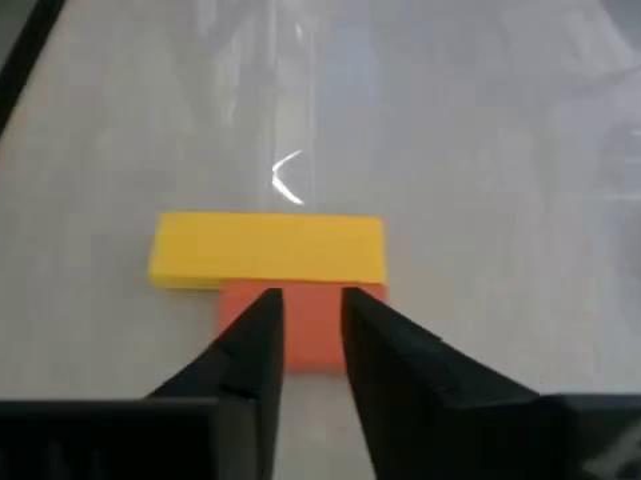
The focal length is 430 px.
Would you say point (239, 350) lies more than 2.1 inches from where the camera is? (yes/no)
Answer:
Yes
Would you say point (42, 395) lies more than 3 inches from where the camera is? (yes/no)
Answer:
Yes
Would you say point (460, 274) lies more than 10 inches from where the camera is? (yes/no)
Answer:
No
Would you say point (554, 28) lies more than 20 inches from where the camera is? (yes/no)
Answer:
No
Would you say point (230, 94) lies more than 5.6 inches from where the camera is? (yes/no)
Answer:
Yes
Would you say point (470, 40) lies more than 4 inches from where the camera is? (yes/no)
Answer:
Yes
